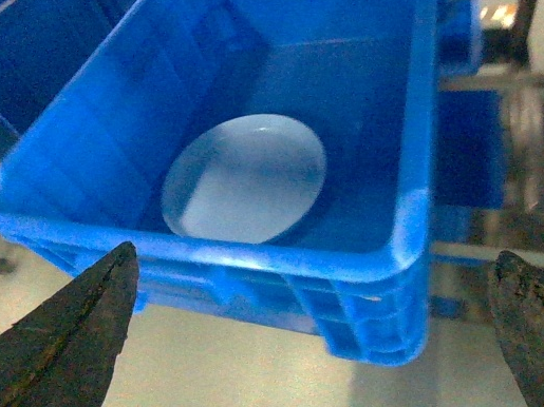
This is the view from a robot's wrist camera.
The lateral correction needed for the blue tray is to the left.
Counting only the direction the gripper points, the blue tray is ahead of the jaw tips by 32.9 cm.
